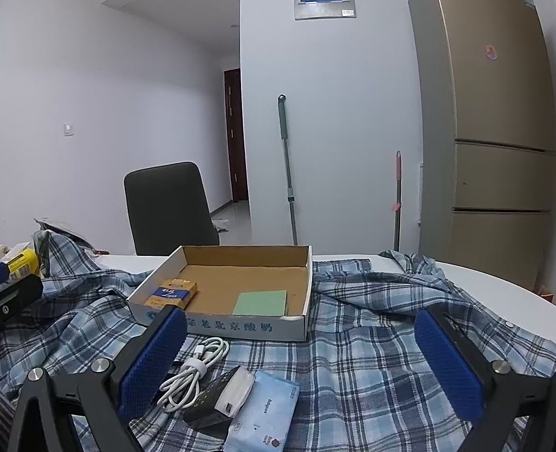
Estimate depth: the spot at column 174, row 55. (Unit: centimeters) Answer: 259.5 centimeters
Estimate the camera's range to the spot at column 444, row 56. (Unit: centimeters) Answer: 71.6 centimeters
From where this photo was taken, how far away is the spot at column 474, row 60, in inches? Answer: 25.0 inches
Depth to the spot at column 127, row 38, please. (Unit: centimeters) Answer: 179.0 centimeters
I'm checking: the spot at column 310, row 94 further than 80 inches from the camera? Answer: no
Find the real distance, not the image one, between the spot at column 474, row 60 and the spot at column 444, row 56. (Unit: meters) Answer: 0.120 meters
